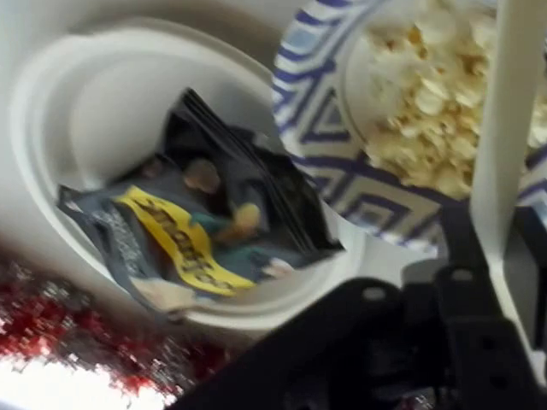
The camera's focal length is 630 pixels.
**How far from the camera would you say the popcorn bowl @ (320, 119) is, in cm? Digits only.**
31.1

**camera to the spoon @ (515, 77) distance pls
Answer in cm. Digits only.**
14.0

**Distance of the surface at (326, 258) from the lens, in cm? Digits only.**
33.5

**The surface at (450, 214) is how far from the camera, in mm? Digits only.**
157

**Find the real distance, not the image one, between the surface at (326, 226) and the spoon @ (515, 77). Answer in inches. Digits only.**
8.0

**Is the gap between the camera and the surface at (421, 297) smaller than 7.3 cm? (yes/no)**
no

